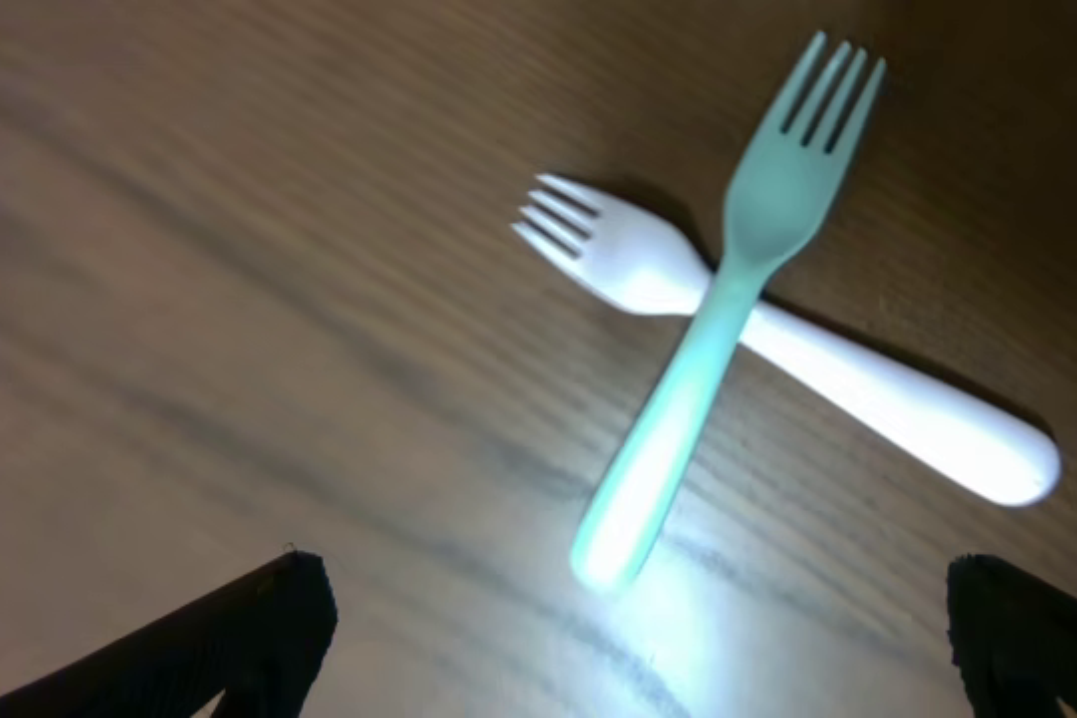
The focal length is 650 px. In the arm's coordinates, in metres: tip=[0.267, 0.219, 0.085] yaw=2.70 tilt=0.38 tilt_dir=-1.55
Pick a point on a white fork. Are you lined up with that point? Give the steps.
White fork: pixel (627, 256)
Going straight down, the gripper lands at: (681, 442)
Gap right in the image ≈ -0.016 m
Gap up in the image ≈ 0.052 m
Image right, in the arm's axes = (cos(yaw), sin(yaw)) = (cos(2.70), sin(2.70)) = (-0.904, 0.427)
Image up, in the arm's axes = (-sin(yaw), cos(yaw)) = (-0.427, -0.904)
Move = gap right * image right + gap up * image up = -0.016 * (-0.904, 0.427) + 0.052 * (-0.427, -0.904) = (-0.008, -0.054) m
Target = tip + move = (0.267, 0.219) + (-0.008, -0.054) = (0.259, 0.165) m
Length of the move = sqrt((-0.008)^2 + (-0.054)^2) = 0.055 m
Lined up (within 0.02 m)? 0.055 >= 0.02, so no
